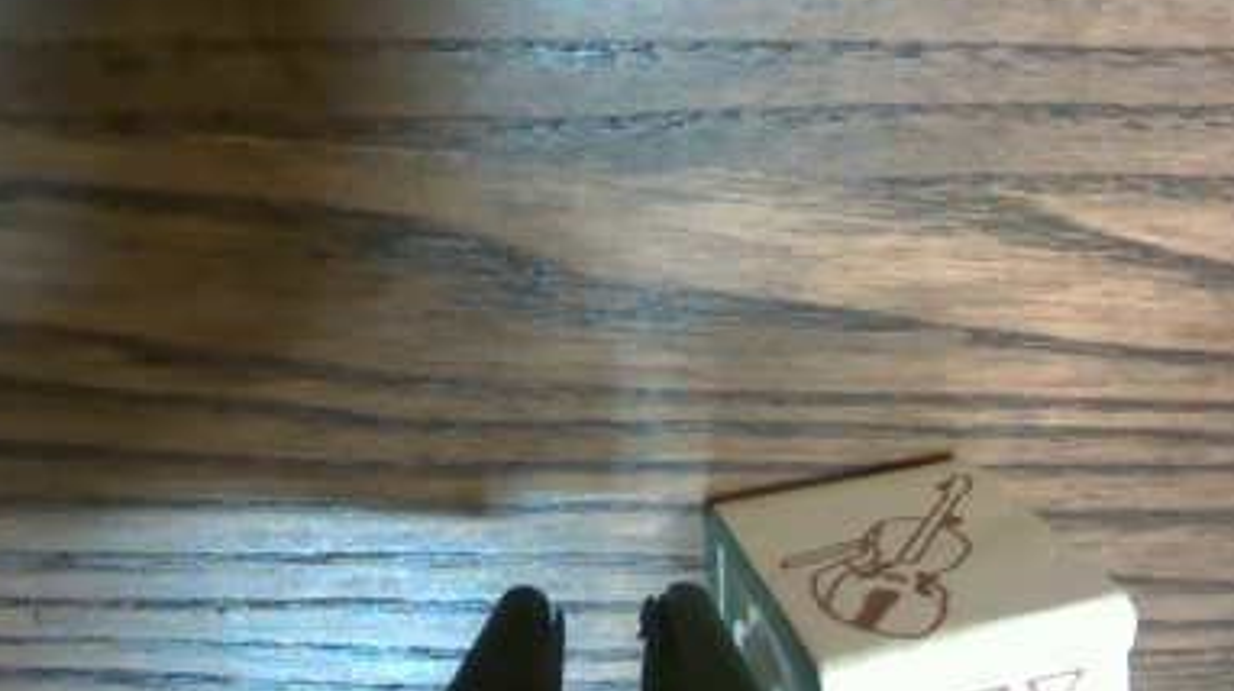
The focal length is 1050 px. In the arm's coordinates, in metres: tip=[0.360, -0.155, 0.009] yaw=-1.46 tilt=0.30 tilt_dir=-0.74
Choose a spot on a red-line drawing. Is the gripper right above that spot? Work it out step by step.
Red-line drawing: pixel (883, 595)
Where the gripper would land: (547, 552)
Error right in the picture ≈ 0.027 m
Error up in the picture ≈ 0.004 m
Picture right, in the arm's axes = (cos(yaw), sin(yaw)) = (cos(-1.46), sin(-1.46)) = (0.111, -0.994)
Picture up, in the arm's axes = (-sin(yaw), cos(yaw)) = (0.994, 0.111)
Move = error right * picture right + error up * picture up = 0.027 * (0.111, -0.994) + 0.004 * (0.994, 0.111) = (0.007, -0.026) m
Goal = tip + move = (0.360, -0.155) + (0.007, -0.026) = (0.367, -0.181) m
Distance to move = sqrt(0.007^2 + (-0.026)^2) = 0.027 m
Lined up (within 0.02 m)? 0.027 >= 0.02, so no
